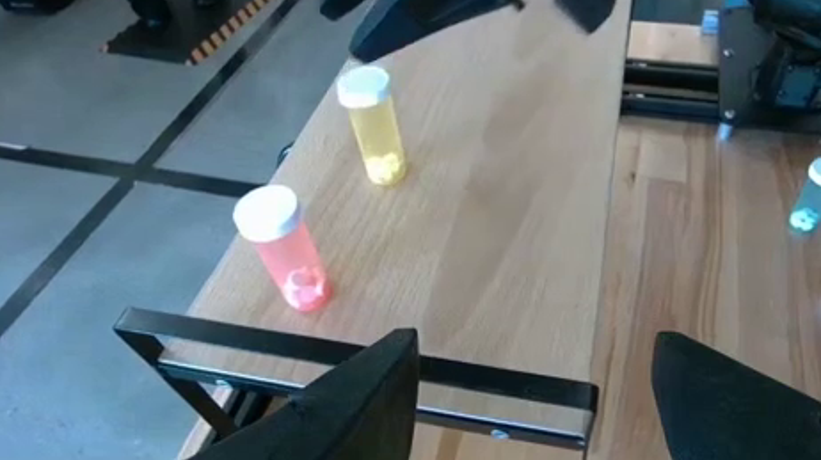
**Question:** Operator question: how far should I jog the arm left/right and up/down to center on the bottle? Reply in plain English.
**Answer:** 0.075 m left and 0.020 m up to line up with the bottle.

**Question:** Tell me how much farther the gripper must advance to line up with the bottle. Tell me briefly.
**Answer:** About 0.211 m.

